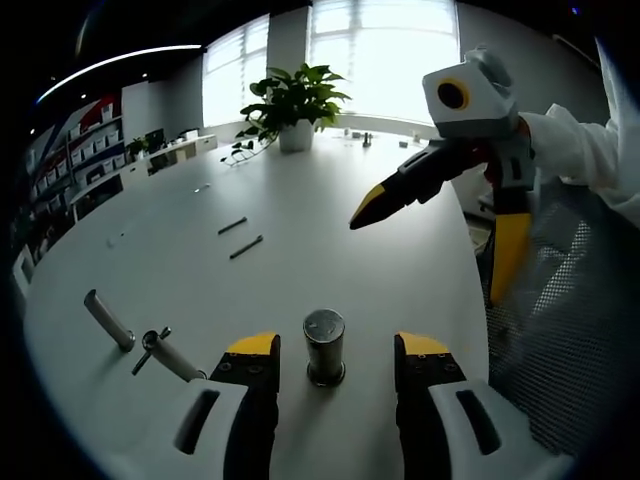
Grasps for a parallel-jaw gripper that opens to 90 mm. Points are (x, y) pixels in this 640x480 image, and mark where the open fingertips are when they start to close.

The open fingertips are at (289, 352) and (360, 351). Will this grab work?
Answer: Yes

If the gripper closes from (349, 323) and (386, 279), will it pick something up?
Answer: No

